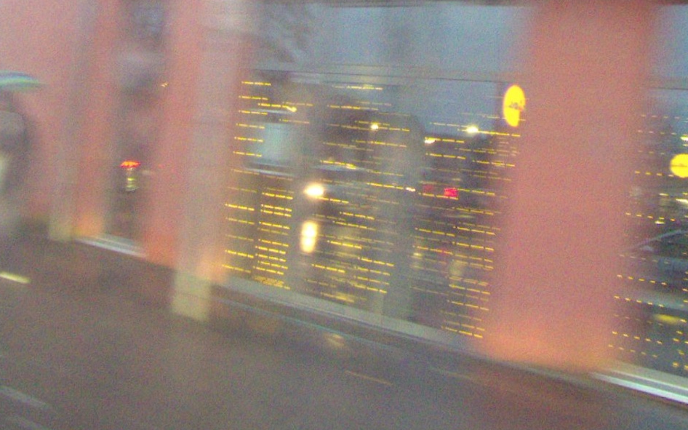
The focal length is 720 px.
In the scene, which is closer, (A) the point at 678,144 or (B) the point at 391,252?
(A) the point at 678,144

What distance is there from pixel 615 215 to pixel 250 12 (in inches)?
128

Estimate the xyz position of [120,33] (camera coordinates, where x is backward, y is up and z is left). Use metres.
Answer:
(-8.41, 2.10, 2.69)

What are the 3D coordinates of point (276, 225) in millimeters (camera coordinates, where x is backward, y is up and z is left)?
(-7522, -108, 710)

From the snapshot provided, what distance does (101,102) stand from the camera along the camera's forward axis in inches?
332

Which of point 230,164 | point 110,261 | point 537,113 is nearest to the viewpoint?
point 537,113

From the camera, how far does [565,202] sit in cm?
562

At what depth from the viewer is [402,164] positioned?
21.2 feet

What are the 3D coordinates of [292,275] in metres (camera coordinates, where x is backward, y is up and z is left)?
(-7.08, -0.57, 0.52)

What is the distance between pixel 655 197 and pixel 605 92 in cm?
84

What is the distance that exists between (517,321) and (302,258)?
2.27 meters

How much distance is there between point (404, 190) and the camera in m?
6.47

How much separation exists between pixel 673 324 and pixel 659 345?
18 centimetres

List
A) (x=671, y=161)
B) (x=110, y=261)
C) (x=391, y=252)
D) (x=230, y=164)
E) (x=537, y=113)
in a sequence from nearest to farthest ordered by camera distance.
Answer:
(x=671, y=161), (x=537, y=113), (x=391, y=252), (x=230, y=164), (x=110, y=261)

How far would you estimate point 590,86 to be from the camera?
5541 mm

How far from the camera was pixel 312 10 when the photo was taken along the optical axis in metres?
7.27

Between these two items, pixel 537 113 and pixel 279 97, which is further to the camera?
pixel 279 97

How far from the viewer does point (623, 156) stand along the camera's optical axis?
540 centimetres

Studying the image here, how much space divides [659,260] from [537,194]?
3.19 ft

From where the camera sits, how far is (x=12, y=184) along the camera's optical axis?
6139 mm

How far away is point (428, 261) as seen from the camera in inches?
261

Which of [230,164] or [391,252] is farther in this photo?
[230,164]

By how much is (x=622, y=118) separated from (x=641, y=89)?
9.6 inches
